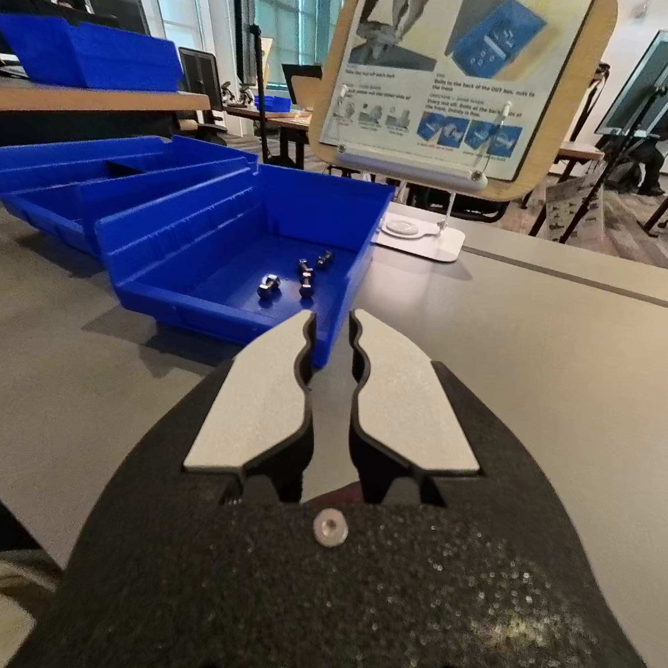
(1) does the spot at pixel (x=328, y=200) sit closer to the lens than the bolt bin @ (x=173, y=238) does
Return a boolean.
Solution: false
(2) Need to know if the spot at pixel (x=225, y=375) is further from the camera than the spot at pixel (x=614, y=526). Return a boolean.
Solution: false
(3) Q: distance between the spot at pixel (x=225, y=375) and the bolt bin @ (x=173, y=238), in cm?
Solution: 27.5cm
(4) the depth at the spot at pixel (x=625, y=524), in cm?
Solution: 18.6cm
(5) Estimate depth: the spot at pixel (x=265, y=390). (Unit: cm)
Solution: 8.2cm
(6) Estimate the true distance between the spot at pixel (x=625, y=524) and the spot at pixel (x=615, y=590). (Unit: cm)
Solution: 4.6cm
